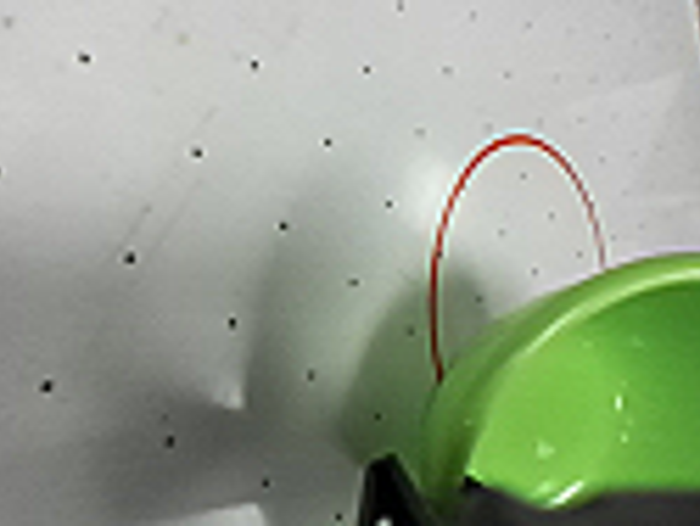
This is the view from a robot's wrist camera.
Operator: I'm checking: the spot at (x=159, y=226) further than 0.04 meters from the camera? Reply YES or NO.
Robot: YES
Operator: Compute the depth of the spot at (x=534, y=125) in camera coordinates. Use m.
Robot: The z-distance from the camera to the spot at (x=534, y=125) is 0.203 meters.
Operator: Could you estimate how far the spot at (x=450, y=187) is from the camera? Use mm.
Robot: The spot at (x=450, y=187) is at a depth of 163 millimeters.
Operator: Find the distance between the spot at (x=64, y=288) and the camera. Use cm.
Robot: In camera coordinates, the spot at (x=64, y=288) has a depth of 8.8 centimeters.
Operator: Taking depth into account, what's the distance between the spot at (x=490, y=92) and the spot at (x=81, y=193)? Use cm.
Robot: The distance from the spot at (x=490, y=92) to the spot at (x=81, y=193) is 14.2 centimeters.
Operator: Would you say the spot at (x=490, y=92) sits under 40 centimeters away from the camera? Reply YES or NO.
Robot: YES
